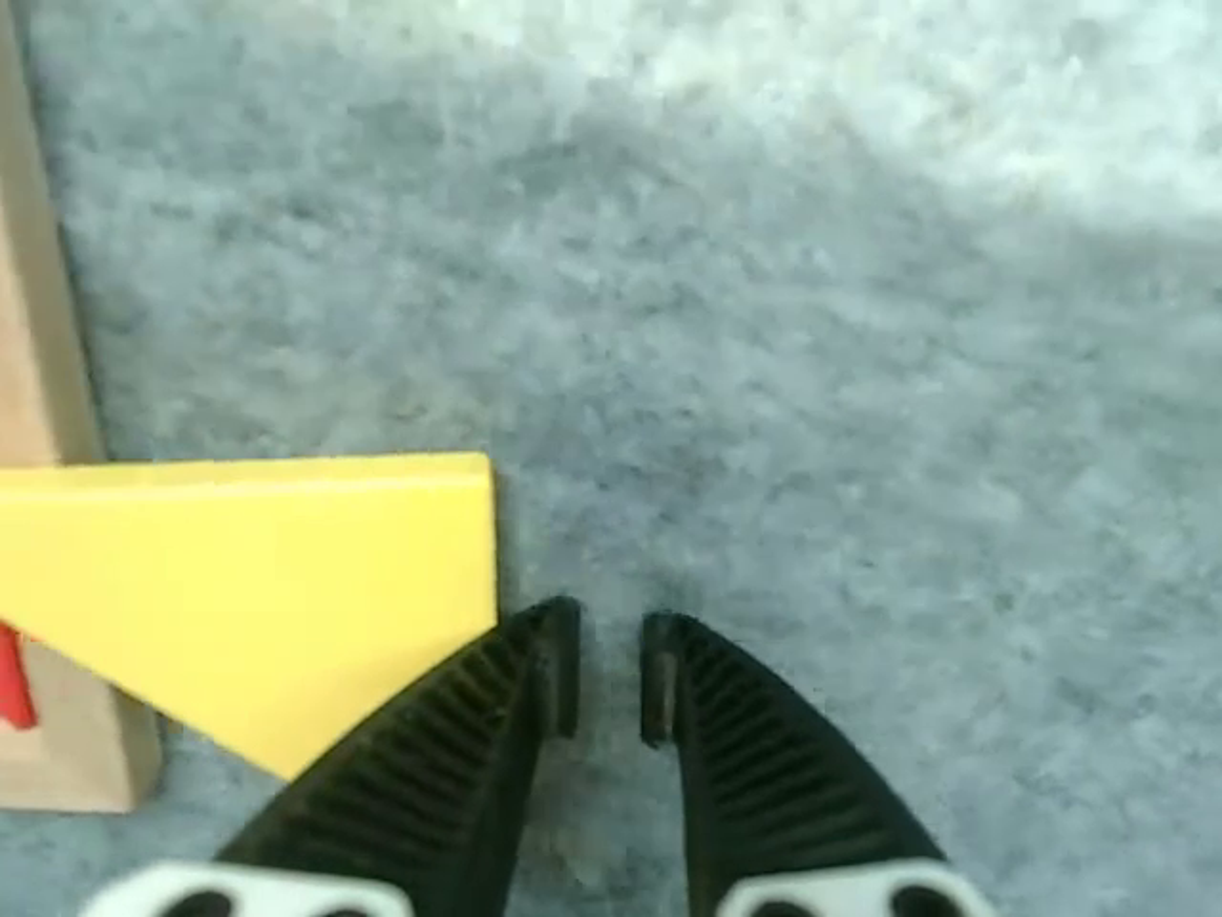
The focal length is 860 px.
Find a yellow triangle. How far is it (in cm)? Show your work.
Pixel: (260, 600)
Edges: (18, 627), (495, 612)
Span in the image = √((495 - 18)² + (627 - 612)²) = 477 px
Real span ≈ 5.8 cm
Depth = focal length · real span / span in the image = 860 · 5.8 / 477 = 10.5 cm
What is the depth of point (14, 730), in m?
0.118
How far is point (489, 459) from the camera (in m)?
0.109
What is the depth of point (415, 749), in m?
0.091
